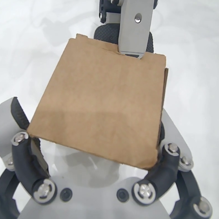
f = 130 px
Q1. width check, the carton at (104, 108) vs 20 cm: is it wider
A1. Nope.

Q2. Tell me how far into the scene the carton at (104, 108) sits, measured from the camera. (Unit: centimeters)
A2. About 8.8 cm.

